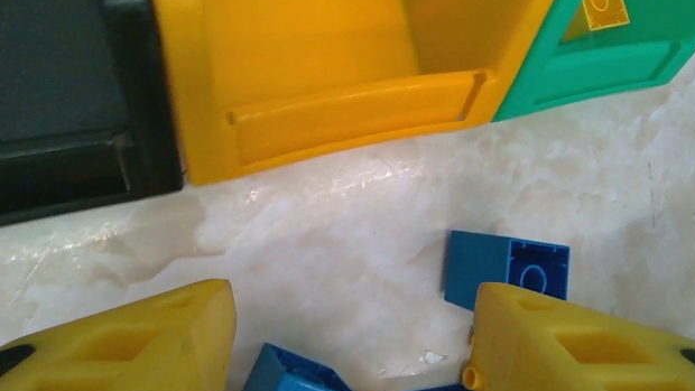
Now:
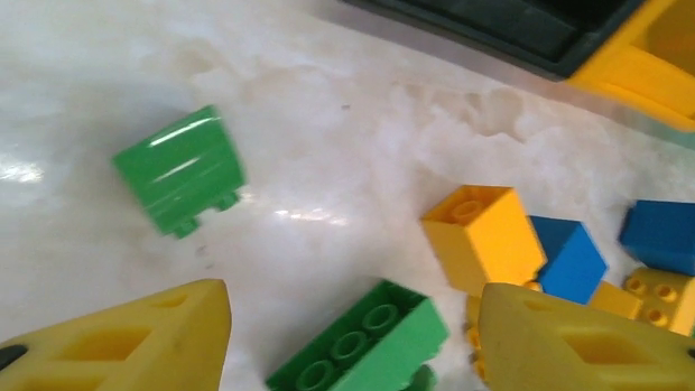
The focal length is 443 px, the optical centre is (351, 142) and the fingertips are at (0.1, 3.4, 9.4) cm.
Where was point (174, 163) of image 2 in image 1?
out of view
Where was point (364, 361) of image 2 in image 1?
out of view
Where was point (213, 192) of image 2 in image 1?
out of view
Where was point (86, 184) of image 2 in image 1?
out of view
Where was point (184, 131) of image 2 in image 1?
out of view
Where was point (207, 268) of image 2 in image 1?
out of view
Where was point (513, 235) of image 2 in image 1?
out of view
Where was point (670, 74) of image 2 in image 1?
[363, 98]
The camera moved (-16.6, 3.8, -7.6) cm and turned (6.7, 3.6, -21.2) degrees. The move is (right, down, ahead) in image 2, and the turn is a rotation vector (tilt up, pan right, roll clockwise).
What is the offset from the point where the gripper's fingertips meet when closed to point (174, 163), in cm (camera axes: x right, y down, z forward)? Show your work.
Match in image 1: out of view, so can't triangulate
Estimated depth ≈ 12.7 cm
Right of the camera = (x - centre x) · depth / focal length = (174 - 351) · 12.7 / 443 = -5.1 cm
Down from the camera = (y - centre y) · depth / focal length = (163 - 142) · 12.7 / 443 = 0.6 cm
From the fingertips = (right, down, depth) - fingertips = (-5.1, 0.6, 12.7) - (0.1, 3.4, 9.4) = (-5.2, -2.8, 3.3) cm
Between the fingers? no
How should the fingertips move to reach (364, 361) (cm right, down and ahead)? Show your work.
Match in image 1: out of view, so can't triangulate
Estimated depth ≈ 14.9 cm
Right of the camera = (x - centre x) · depth / focal length = (364 - 351) · 14.9 / 443 = 0.4 cm
Down from the camera = (y - centre y) · depth / focal length = (361 - 142) · 14.9 / 443 = 7.4 cm
From the fingertips = (right, down, depth) - fingertips = (0.4, 7.4, 14.9) - (0.1, 3.4, 9.4) = (0.3, 4.0, 5.5) cm
Between the fingers? no
